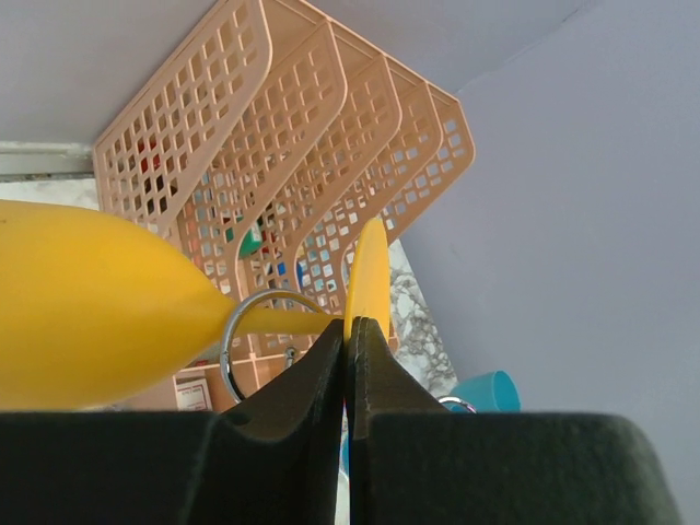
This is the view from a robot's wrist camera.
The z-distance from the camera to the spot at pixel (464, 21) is 57.4 centimeters.
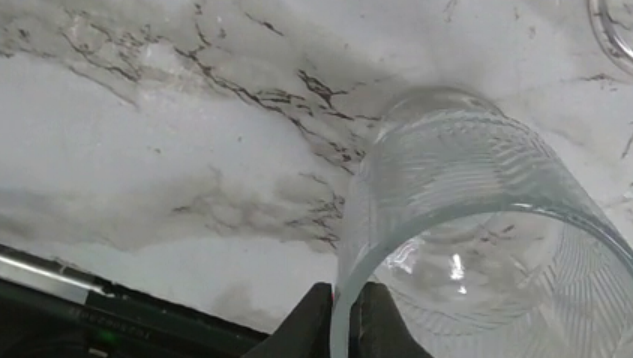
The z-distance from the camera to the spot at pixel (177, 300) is 25.7 centimeters.
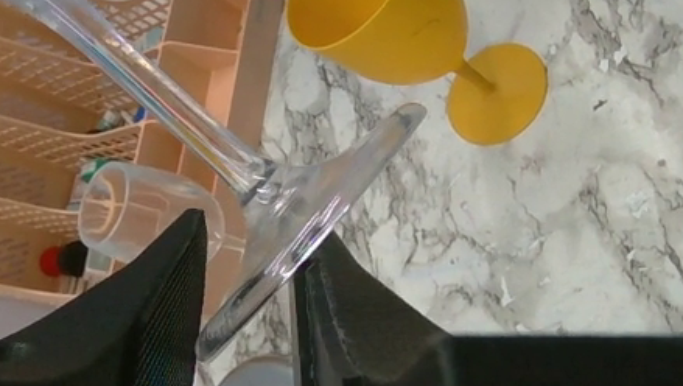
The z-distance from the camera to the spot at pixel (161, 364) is 9.2 centimeters.
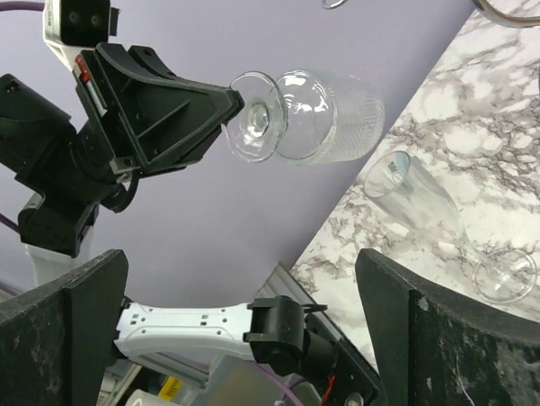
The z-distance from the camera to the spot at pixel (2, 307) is 9.0 centimeters.
